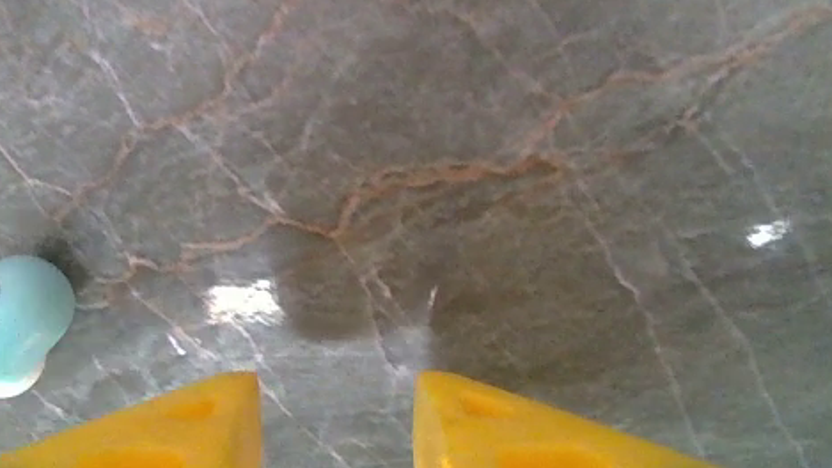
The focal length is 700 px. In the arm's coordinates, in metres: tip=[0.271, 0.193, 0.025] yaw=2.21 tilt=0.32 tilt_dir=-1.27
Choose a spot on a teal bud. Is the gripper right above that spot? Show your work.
Teal bud: pixel (2, 328)
Going straight down, the gripper lands at: (357, 361)
Error right in the image ≈ -0.052 m
Error up in the image ≈ 0.002 m
Image right, in the arm's axes = (cos(yaw), sin(yaw)) = (cos(2.21), sin(2.21)) = (-0.597, 0.803)
Image up, in the arm's axes = (-sin(yaw), cos(yaw)) = (-0.803, -0.597)
Move = error right · image right + error up · image up = -0.052 · (-0.597, 0.803) + 0.002 · (-0.803, -0.597) = (0.029, -0.043) m
New position = tip + move = (0.271, 0.193) + (0.029, -0.043) = (0.300, 0.150) m
Distance to move = √(0.029² + (-0.043)²) = 0.052 m
Lined up (within 0.02 m)? 0.052 ≥ 0.02, so no
